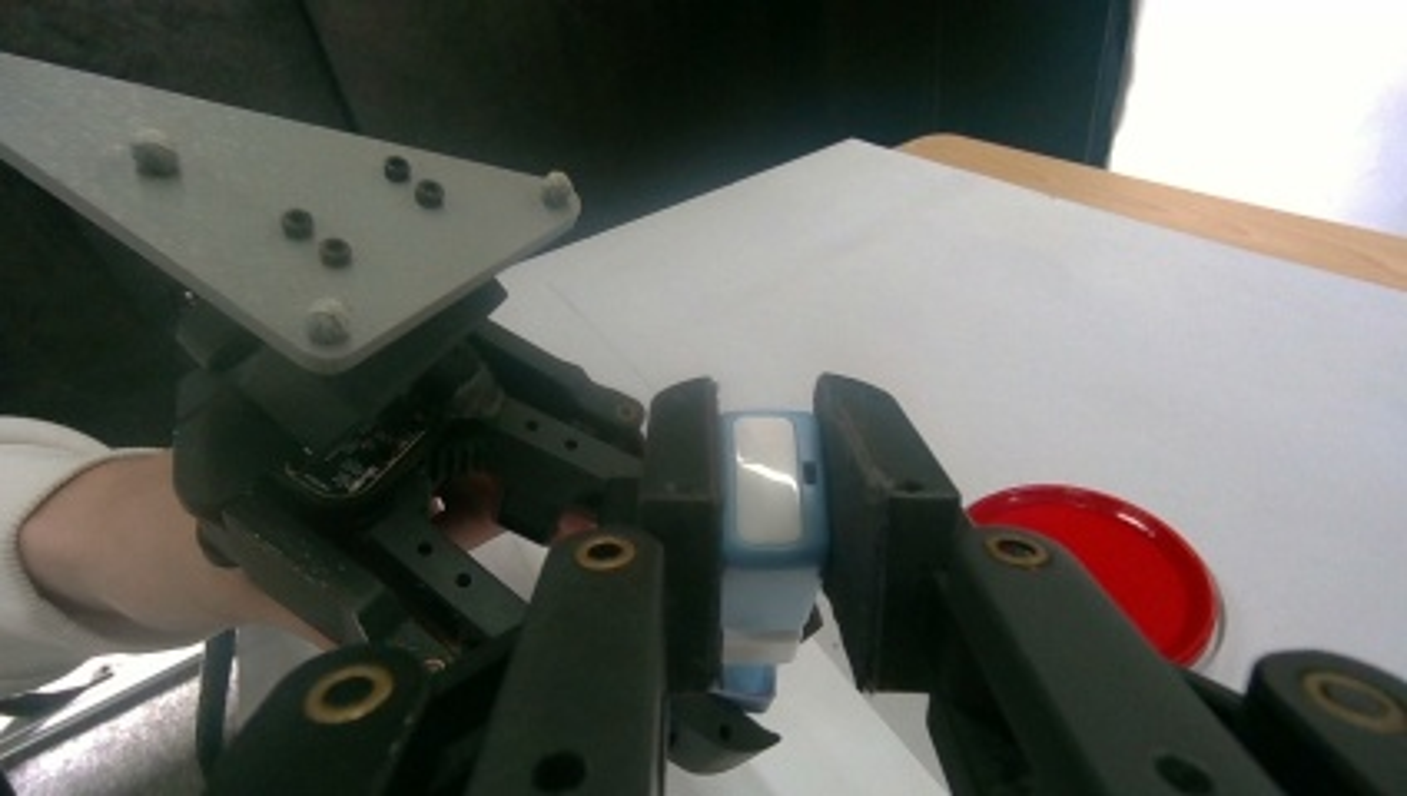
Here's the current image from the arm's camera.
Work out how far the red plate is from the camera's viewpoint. Roughly 216 millimeters
